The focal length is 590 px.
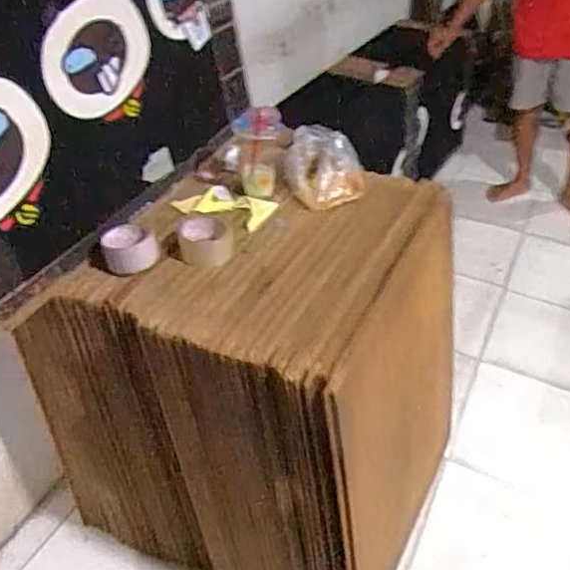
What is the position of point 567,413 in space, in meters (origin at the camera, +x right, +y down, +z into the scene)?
(0.868, 0.393, 1.791)

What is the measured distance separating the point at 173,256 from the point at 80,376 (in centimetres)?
29.9

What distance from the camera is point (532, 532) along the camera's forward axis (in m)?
1.47

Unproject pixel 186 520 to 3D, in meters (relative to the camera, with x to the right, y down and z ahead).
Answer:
(-0.212, 0.514, 1.377)

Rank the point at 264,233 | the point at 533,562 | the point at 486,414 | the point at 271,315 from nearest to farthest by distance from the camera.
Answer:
the point at 271,315 → the point at 264,233 → the point at 533,562 → the point at 486,414

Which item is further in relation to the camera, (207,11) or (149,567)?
(149,567)

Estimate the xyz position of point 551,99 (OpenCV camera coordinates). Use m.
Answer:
(1.088, -0.758, 2.294)

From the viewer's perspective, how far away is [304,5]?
2288 mm

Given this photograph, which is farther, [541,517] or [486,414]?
[486,414]

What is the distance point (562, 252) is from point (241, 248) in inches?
72.66

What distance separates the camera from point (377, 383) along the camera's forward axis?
1.05 m

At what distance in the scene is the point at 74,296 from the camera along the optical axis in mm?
976

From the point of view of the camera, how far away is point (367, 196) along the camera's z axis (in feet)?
3.84

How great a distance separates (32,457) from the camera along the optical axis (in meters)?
1.53

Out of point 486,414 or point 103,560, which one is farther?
point 486,414

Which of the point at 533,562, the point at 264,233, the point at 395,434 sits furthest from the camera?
the point at 533,562

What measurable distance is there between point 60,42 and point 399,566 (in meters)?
1.31

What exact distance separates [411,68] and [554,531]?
5.679 ft

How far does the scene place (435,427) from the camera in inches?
60.71

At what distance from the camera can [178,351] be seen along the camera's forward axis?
0.94m

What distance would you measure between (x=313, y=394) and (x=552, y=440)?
1.19 m

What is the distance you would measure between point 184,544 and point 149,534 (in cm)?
8.6

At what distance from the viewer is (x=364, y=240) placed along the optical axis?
42.85 inches
